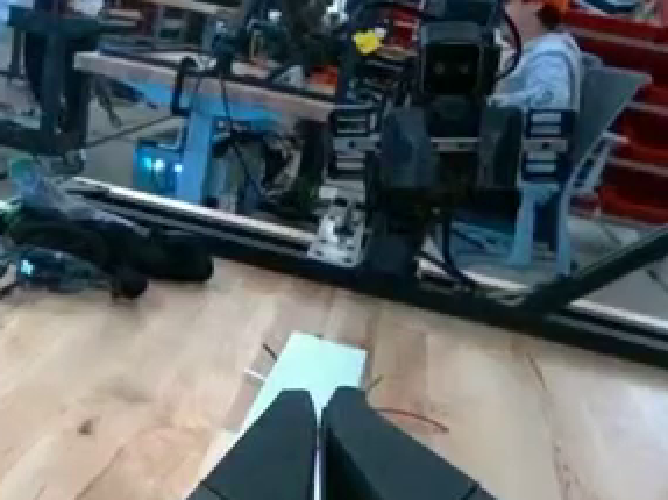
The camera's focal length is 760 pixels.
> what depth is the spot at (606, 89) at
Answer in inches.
Approx. 71.0 in.
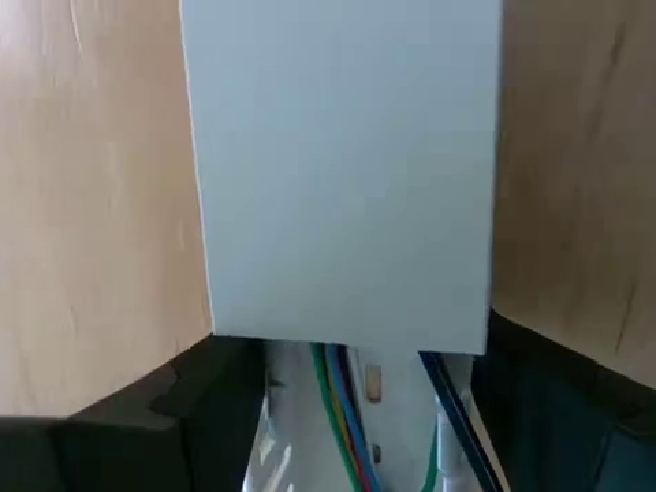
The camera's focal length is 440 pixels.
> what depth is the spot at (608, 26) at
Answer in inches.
Approx. 4.0 in.
